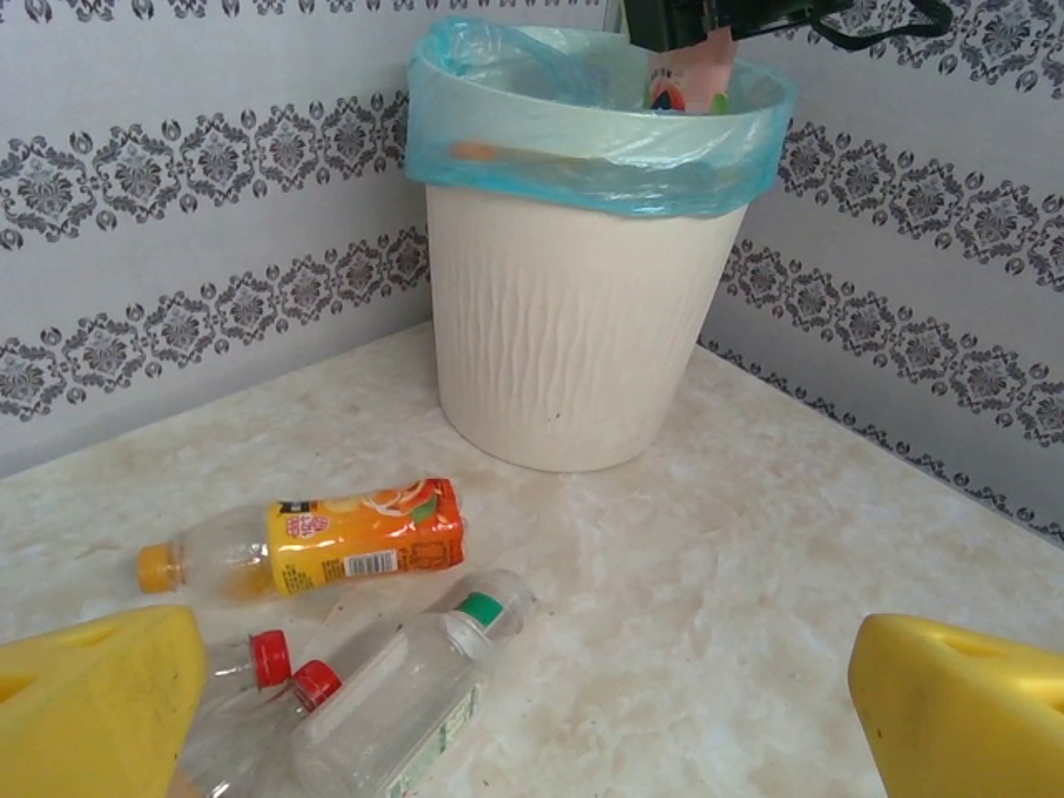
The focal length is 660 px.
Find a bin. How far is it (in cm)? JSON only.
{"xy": [586, 211], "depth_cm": 39.2}
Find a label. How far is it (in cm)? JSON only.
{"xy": [396, 531], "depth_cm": 42.6}
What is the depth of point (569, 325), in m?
0.45
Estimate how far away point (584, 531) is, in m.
0.51
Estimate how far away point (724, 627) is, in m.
0.45
